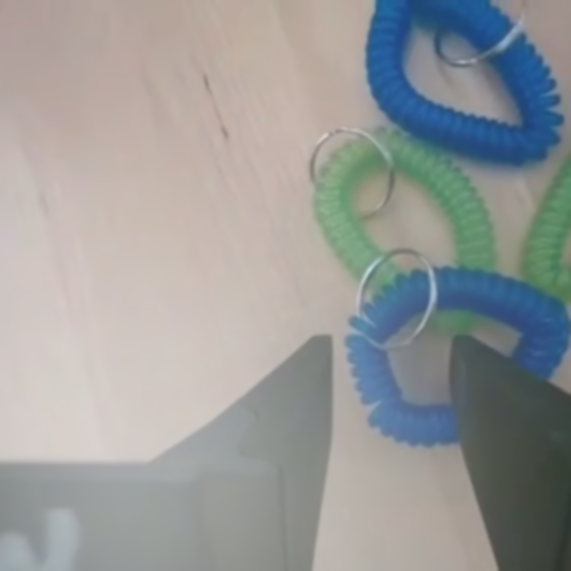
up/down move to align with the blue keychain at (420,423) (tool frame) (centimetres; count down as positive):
2.1
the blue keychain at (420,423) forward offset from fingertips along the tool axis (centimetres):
1.1
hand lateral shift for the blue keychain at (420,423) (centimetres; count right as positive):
0.9
